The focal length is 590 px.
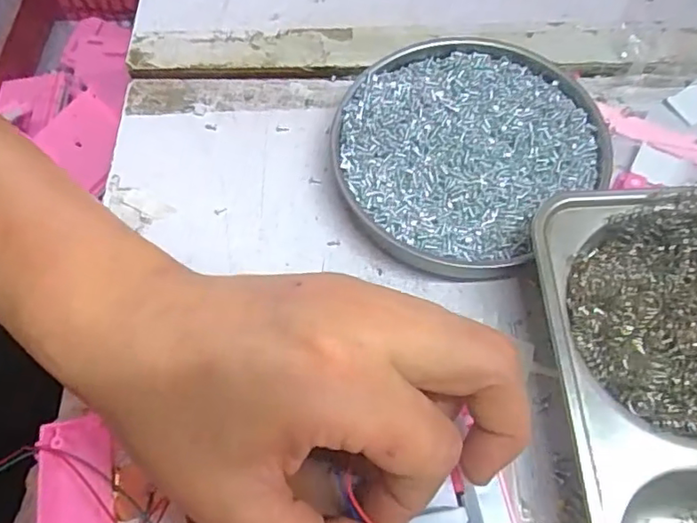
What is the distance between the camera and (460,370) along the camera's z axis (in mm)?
169

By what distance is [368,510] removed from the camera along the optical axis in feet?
0.60

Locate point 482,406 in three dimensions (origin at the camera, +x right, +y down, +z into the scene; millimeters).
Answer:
(40, 43, 177)

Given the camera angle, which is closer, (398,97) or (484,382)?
(484,382)

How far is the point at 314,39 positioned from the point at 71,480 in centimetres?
26.4

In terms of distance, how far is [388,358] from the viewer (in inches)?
6.46

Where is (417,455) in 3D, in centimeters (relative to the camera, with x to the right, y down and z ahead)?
(1.9, 5.3, 16.1)

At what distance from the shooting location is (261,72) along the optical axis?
1.133ft

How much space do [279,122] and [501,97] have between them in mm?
123

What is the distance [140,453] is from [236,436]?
0.114ft

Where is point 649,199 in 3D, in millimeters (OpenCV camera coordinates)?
(132, -27, 258)

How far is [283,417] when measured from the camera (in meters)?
0.15

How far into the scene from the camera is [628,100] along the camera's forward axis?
33.6 cm

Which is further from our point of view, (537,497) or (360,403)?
(537,497)

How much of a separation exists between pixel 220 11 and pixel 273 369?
28.3 centimetres

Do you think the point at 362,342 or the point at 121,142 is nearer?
the point at 362,342

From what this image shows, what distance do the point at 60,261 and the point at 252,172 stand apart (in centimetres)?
14.3

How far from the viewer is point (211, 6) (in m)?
0.36

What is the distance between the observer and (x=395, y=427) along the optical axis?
15.9 cm

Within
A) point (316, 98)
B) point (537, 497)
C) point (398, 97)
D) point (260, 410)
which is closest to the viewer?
point (260, 410)

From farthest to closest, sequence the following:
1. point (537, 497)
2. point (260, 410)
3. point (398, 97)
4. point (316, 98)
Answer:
point (316, 98), point (398, 97), point (537, 497), point (260, 410)

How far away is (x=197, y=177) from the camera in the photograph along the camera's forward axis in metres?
0.32

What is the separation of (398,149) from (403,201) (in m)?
0.03
